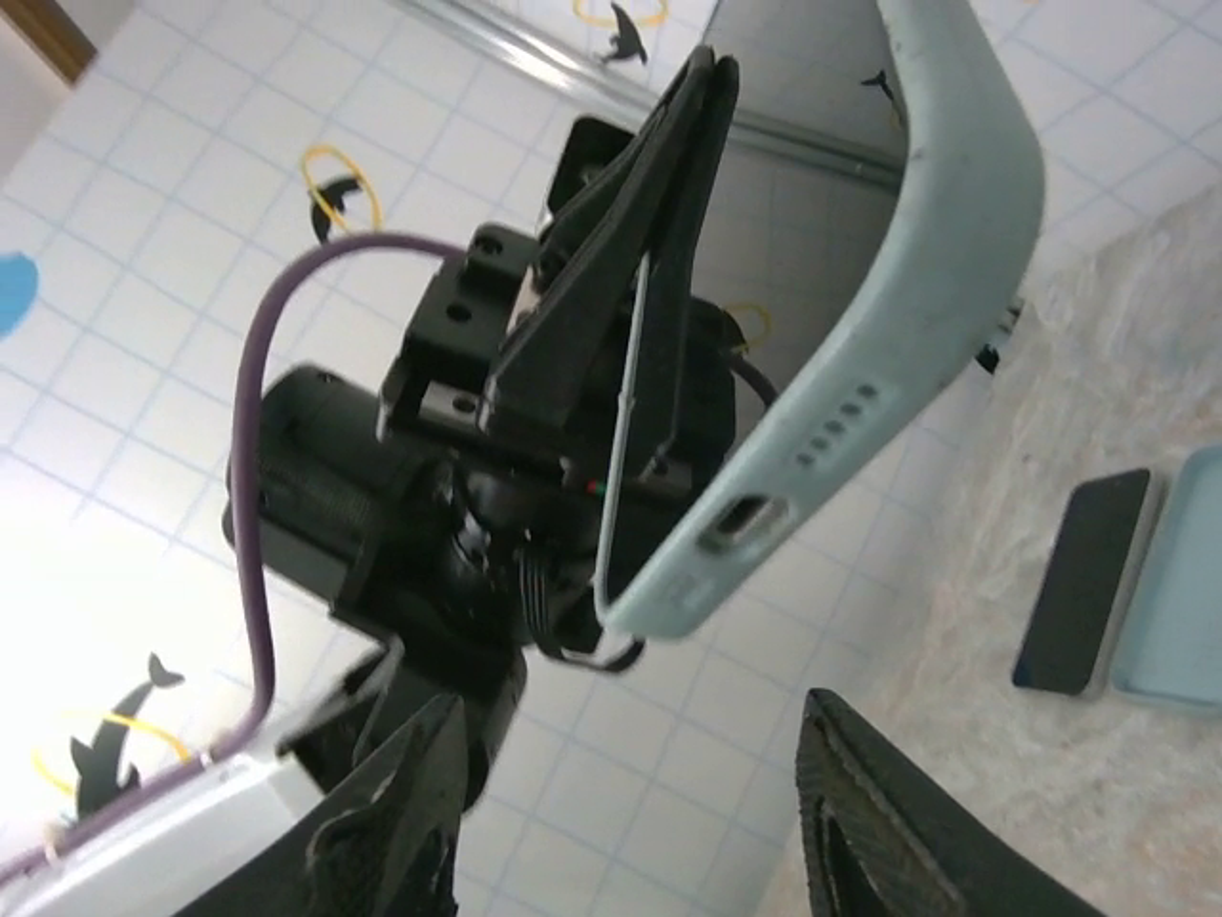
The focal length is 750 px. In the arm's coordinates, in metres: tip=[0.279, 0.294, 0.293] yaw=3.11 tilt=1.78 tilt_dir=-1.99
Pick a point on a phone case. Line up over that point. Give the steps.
Phone case: at (965, 211)
Spot straight below the gripper: right of the picture
Error right in the picture ~ 0.056 m (measured in the arm's xy plane; from this camera angle, the point appears left of the landing spot)
Error up in the picture ~ -0.045 m
Picture right, in the arm's axes = (cos(yaw), sin(yaw)) = (cos(3.11), sin(3.11)) = (-1.000, 0.032)
Picture up, in the arm's axes = (-sin(yaw), cos(yaw)) = (-0.032, -1.000)
Move = error right * picture right + error up * picture up = 0.056 * (-1.000, 0.032) + (-0.045) * (-0.032, -1.000) = (-0.055, 0.047) m
New position = tip + move = (0.279, 0.294) + (-0.055, 0.047) = (0.224, 0.341) m
Length of the move = sqrt((-0.055)**2 + 0.047**2) = 0.072 m
Lined up to begin with (within 0.02 m)? 0.072 >= 0.02, so no
